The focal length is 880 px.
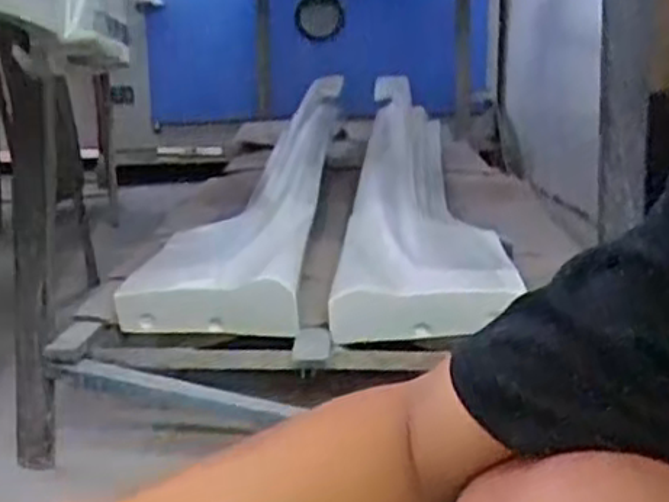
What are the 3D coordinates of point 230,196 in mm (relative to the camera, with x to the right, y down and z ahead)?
(-246, -128, 2062)

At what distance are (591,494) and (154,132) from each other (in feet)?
8.625

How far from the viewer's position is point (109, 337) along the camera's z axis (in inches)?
46.60

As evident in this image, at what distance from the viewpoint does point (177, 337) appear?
3.939 feet

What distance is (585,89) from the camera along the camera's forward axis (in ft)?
8.992

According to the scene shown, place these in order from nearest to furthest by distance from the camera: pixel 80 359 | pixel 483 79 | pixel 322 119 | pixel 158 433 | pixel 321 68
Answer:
pixel 80 359
pixel 158 433
pixel 322 119
pixel 321 68
pixel 483 79

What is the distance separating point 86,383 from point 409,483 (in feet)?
2.641

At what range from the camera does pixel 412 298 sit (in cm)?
120.2

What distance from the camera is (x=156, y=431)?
1.291 metres

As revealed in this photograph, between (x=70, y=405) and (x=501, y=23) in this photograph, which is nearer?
(x=70, y=405)

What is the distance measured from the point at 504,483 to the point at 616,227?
0.798m

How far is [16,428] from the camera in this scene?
3.811ft

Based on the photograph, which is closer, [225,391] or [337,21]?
[225,391]

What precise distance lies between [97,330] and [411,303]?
43.0 centimetres

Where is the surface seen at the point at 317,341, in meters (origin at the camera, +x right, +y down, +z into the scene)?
(-0.024, 0.120, 1.172)

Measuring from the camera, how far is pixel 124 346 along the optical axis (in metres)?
1.181

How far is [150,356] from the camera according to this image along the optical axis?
45.91 inches

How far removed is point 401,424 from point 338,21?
2284 millimetres

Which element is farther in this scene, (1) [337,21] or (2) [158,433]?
(1) [337,21]

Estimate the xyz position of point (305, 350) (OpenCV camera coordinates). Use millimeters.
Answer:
(-39, 131, 1167)

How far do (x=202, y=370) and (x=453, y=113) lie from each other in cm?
167.1

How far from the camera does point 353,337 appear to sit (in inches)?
46.21

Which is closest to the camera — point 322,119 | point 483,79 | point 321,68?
point 322,119
